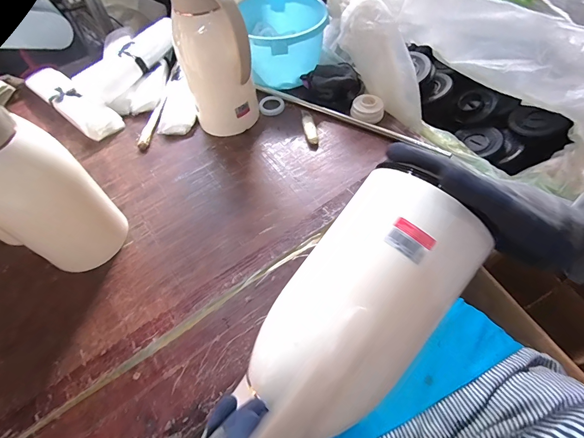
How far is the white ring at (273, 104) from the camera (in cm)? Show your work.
Edge pixels: (259, 106), (285, 106)
True span ~ 5.7 cm
Apparent span = 285 - 259 = 26 px
Focal length ~ 330 px
Depth = focal length * true span / apparent span = 330 * 5.7 / 26 = 72.3 cm
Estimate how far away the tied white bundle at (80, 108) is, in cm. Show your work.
Edge pixels: (36, 72), (114, 134)
True span ~ 22.6 cm
Apparent span = sqrt((114 - 36)**2 + (134 - 72)**2) = 100 px
Depth = focal length * true span / apparent span = 330 * 22.6 / 100 = 74.6 cm
